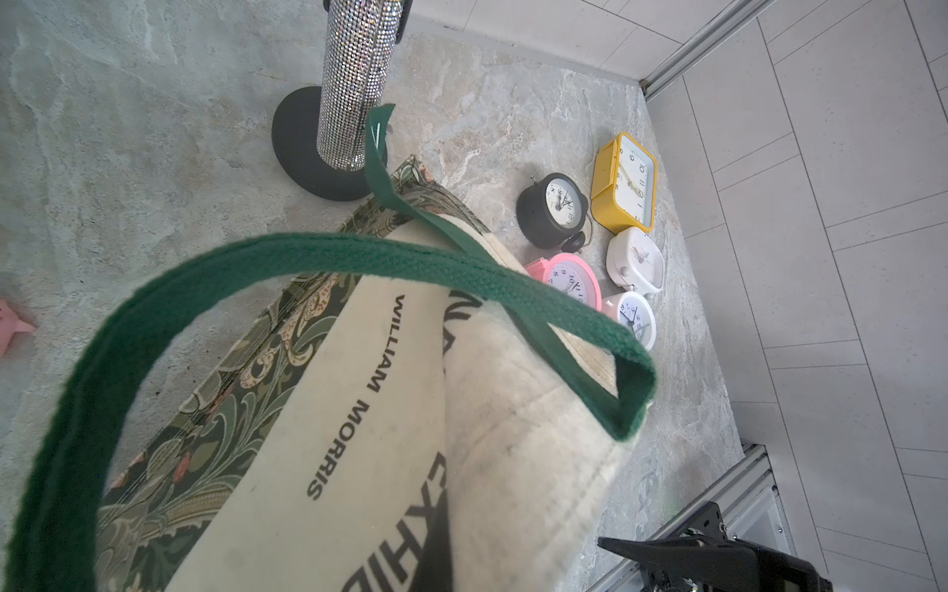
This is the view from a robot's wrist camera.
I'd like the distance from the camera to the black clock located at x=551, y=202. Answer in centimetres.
Approximately 44.5 cm.
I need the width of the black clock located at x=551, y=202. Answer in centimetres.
Approximately 10.0 cm.
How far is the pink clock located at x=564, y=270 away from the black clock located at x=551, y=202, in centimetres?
Approximately 8.8 cm.
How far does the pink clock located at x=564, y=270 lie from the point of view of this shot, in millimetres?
Approximately 442 mm.
